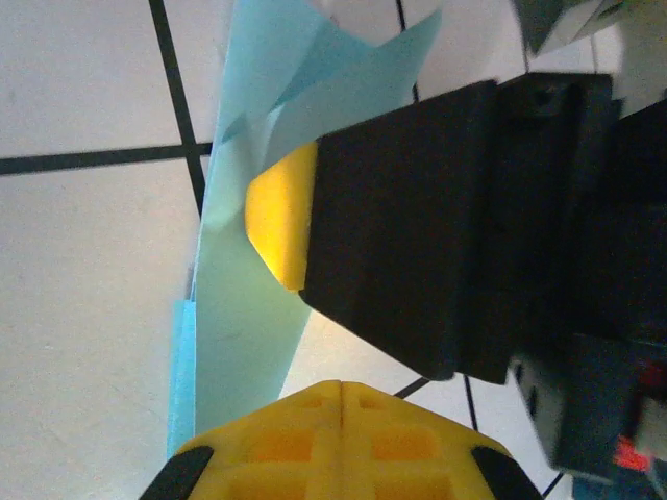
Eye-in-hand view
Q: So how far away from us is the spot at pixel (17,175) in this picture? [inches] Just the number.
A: 3.6
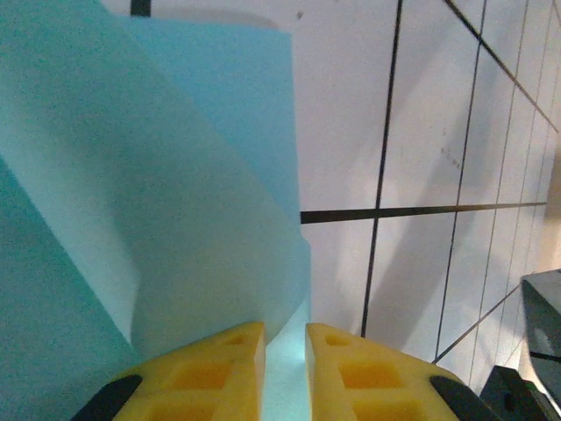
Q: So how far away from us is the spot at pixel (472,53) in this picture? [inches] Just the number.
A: 7.7
